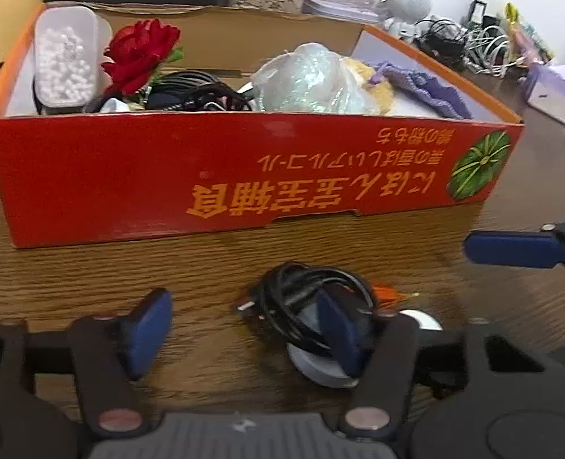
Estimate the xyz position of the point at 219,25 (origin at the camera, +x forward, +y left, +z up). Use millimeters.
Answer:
(357, 56, 189)

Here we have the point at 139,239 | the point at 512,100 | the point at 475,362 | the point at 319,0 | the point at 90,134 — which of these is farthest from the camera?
the point at 512,100

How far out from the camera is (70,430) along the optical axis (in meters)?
0.054

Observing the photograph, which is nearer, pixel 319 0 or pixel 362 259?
pixel 362 259

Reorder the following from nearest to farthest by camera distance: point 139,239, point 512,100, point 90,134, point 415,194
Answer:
point 90,134 < point 139,239 < point 415,194 < point 512,100

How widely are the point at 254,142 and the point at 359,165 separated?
0.216ft

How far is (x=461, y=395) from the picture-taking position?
67 millimetres

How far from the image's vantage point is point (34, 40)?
215mm

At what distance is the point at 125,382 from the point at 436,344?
72mm

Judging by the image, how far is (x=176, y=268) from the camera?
19.4 cm

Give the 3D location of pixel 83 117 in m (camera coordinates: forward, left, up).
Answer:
(0.143, 0.075, 0.042)

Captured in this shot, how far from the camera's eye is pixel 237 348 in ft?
0.553

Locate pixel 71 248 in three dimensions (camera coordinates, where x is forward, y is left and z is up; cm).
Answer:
(18.6, 10.1, -1.1)

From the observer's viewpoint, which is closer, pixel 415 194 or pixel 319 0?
pixel 415 194

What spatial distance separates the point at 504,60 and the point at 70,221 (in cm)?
86.6

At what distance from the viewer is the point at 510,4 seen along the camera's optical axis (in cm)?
74.6

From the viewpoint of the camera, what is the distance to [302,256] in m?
0.219

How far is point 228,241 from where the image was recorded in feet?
0.704

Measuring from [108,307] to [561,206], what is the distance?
0.394 metres

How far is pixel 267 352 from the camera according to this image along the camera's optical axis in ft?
0.557

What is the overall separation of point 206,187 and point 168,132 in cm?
3.6

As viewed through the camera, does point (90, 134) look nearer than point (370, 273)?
Yes

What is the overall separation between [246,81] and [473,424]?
0.382 meters
